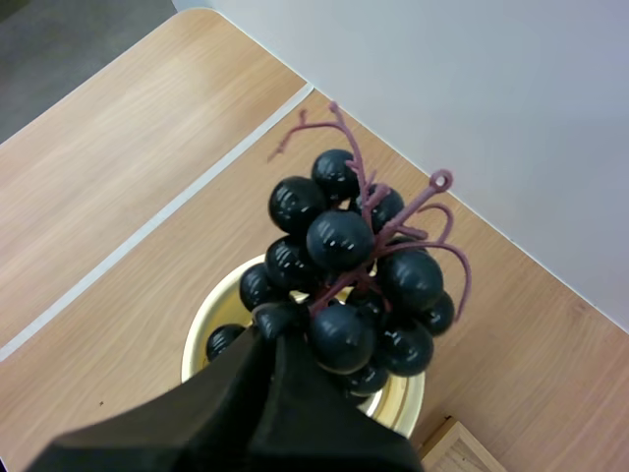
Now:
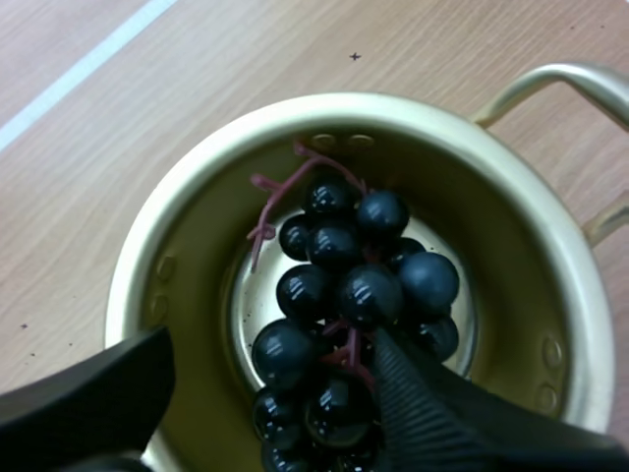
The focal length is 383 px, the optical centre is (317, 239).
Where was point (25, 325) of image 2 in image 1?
[102, 402]
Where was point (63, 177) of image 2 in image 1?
[127, 302]
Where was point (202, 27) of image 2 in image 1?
[211, 207]
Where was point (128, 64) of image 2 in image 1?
[167, 231]
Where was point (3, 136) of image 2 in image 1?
[86, 280]
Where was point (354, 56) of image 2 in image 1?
hidden
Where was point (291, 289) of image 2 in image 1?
moved
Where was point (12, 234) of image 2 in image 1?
[92, 342]
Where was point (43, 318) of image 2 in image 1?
[115, 395]
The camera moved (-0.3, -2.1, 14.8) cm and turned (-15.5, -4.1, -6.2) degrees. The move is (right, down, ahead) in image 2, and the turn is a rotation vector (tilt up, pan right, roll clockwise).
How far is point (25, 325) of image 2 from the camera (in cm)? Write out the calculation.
Same point in image 1: (102, 402)
Lens distortion: small
Without the rotation = (102, 402) rotated by (15.5, 4.1, 6.2) degrees = (140, 267)
Disparity in x = 140 - 25 = 115 px
Pixels from centre = 140 - 317 = -177 px
Depth = (focal length * move right - pixels from centre * move ahead) / disparity = (383 * (-0.3) - (-177) * 14.8) / 115 = (-114.9 - (-2619.6)) / 115 = 2504.7 / 115 = 21.8 cm
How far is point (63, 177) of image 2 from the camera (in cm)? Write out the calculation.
Same point in image 1: (127, 302)
Lens distortion: small
Without the rotation = (127, 302) rotated by (15.5, 4.1, 6.2) degrees = (160, 179)
Disparity in x = 160 - 63 = 97 px
Pixels from centre = 160 - 317 = -157 px
Depth = (focal length * move right - pixels from centre * move ahead) / disparity = (383 * (-0.3) - (-157) * 14.8) / 97 = (-114.9 - (-2323.6)) / 97 = 2208.7 / 97 = 22.8 cm
